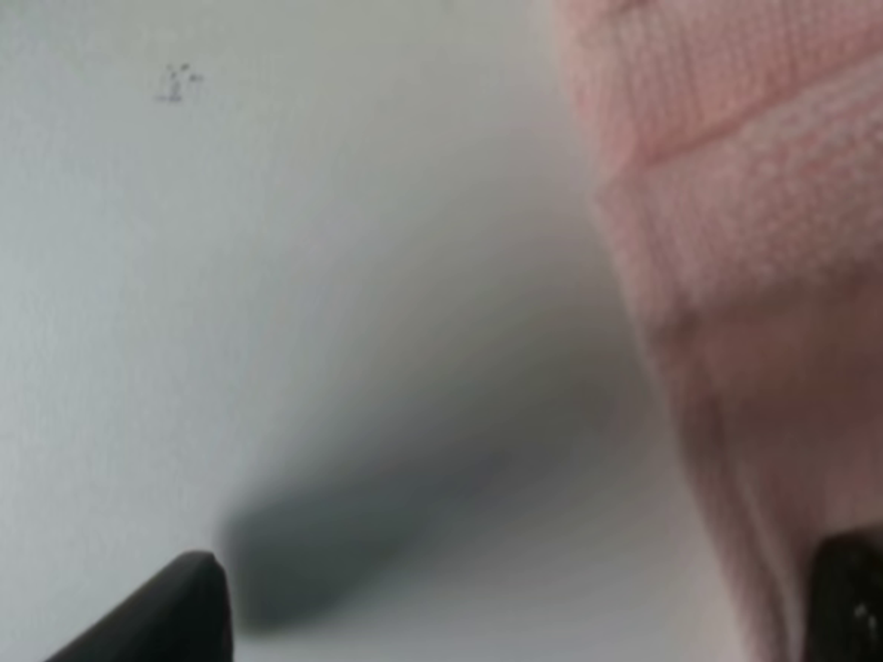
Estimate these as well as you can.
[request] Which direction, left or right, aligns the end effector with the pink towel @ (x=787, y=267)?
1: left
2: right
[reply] 2
